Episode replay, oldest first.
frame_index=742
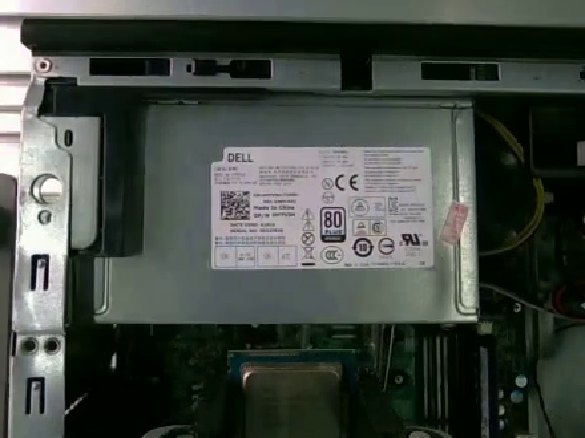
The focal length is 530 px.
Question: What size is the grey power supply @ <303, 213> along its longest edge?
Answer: 116 mm

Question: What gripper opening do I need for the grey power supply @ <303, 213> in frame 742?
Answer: 78 mm

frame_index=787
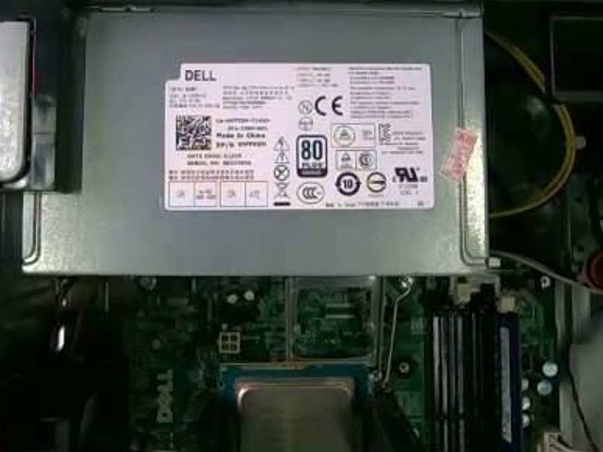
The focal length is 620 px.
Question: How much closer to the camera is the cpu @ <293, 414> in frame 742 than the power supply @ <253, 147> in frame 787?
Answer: 29 mm

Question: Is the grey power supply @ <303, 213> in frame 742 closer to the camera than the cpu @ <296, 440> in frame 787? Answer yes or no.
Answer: no

